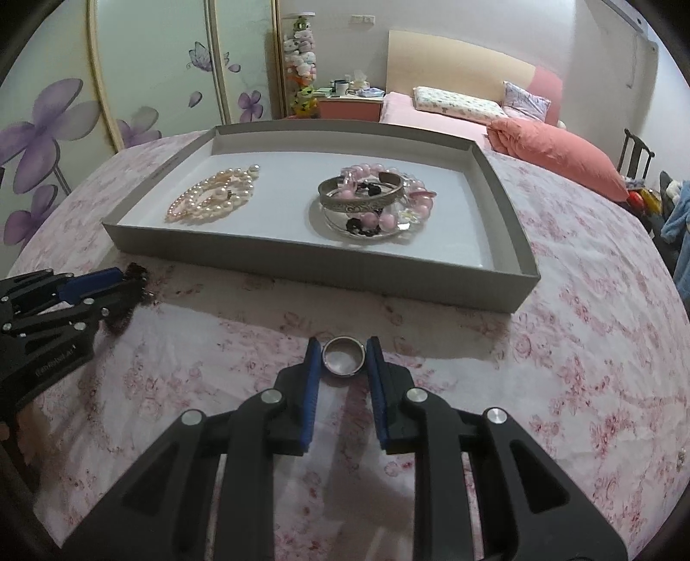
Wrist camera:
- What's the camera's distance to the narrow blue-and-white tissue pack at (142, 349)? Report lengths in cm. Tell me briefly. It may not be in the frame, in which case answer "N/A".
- N/A
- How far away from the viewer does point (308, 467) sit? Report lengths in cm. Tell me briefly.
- 9.5 centimetres, roughly.
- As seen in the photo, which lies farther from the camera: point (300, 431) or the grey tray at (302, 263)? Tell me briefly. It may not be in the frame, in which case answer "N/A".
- the grey tray at (302, 263)
